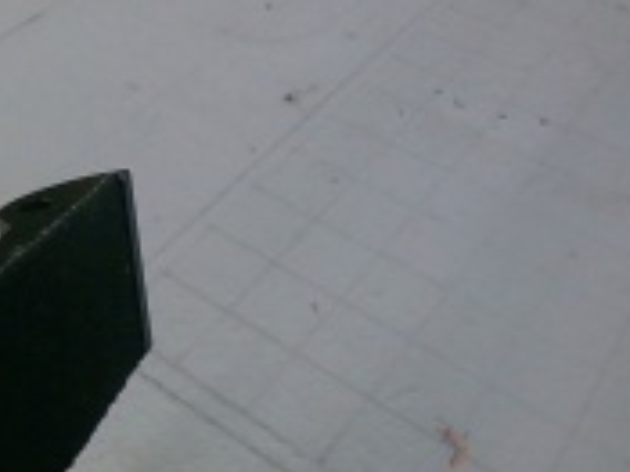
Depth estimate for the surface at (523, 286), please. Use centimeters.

21.9

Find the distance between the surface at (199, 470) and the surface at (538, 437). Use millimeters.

81

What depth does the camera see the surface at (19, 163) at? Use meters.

0.268

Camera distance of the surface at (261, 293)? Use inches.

8.9

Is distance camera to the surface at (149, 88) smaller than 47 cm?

Yes.

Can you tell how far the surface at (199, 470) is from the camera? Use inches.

7.7

